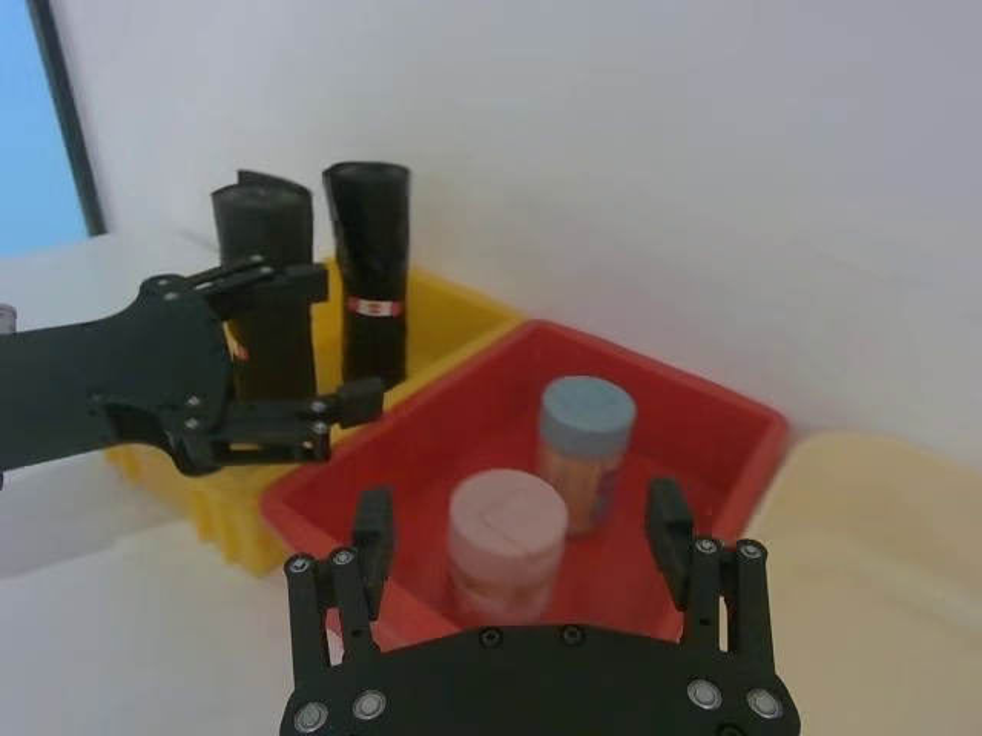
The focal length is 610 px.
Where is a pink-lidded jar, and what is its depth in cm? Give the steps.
Location: (510, 517)
Opposite edges: (448, 546), (563, 546)
Apparent size = 563 − 448 = 115 px
Physical size ≈ 4.6 cm
Distance from the camera = focal length × physical size ÷ apparent size = 610 × 4.6 ÷ 115 = 24.4 cm
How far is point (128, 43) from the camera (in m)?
0.596
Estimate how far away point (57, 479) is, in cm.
35.1
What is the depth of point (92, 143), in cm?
75.7
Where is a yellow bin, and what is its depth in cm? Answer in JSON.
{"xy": [454, 321], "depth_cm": 44.5}
